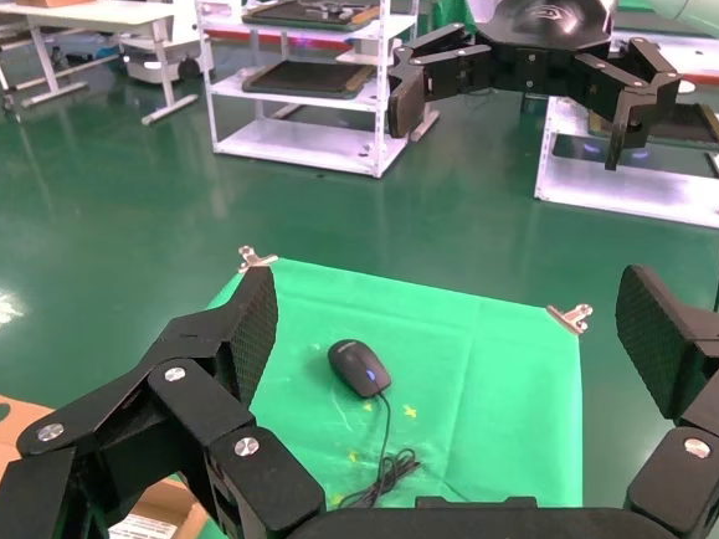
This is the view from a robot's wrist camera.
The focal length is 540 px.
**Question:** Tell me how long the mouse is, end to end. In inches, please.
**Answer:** 3.7 inches

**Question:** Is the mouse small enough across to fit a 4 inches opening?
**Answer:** Yep

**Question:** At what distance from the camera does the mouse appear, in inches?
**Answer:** 29.6 inches

